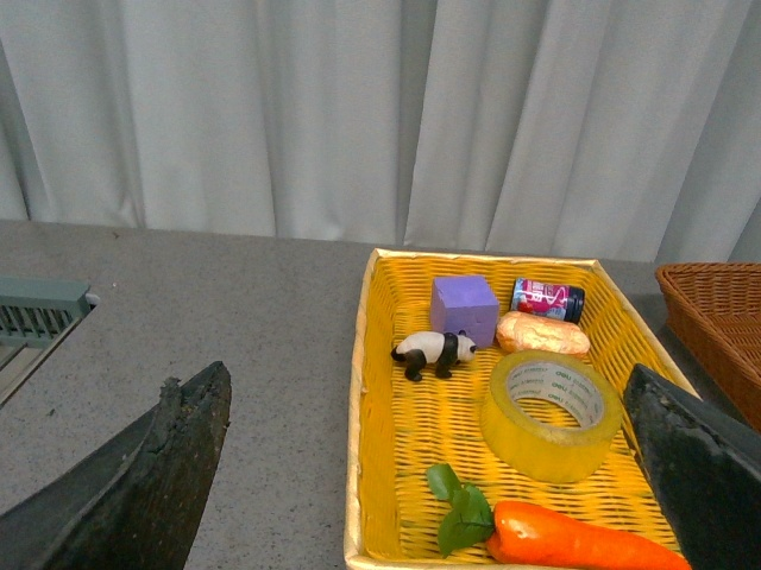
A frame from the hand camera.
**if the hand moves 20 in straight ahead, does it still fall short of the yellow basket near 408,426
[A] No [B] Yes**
A

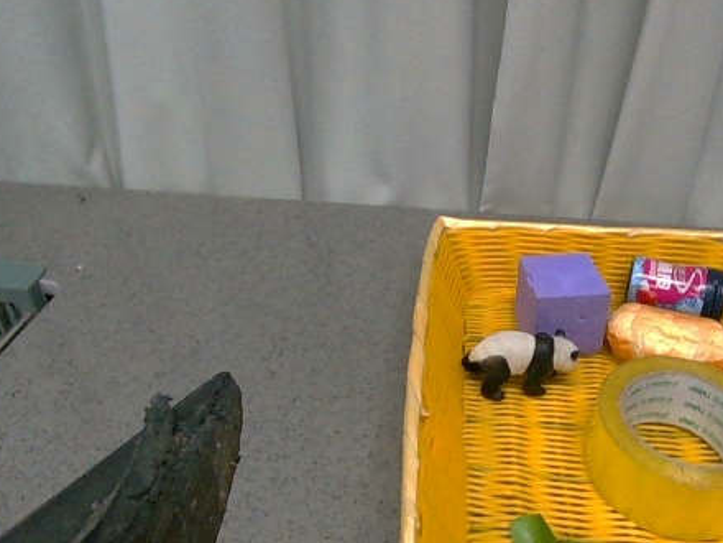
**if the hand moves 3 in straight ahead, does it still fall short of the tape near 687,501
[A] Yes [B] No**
A

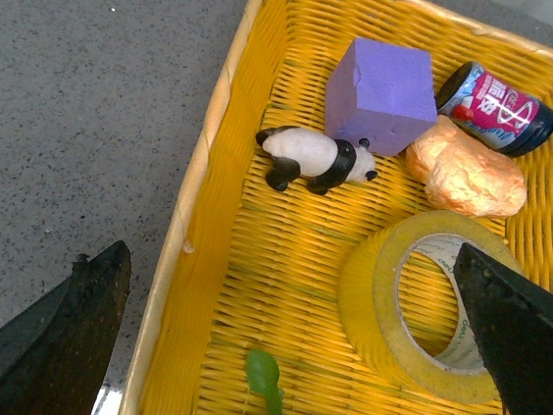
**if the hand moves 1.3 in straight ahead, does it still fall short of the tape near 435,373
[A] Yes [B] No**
A

